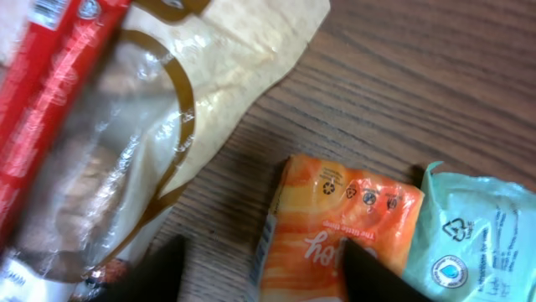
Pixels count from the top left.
[request] If someone pokes the left side of the teal packet at (471, 261) from the camera's perspective, does it slide closer or farther with respect to the barcode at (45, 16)?
[reply] farther
[request] Would packing the barcode away shrink the tally of items right of the gripper in the camera's view?
[reply] no
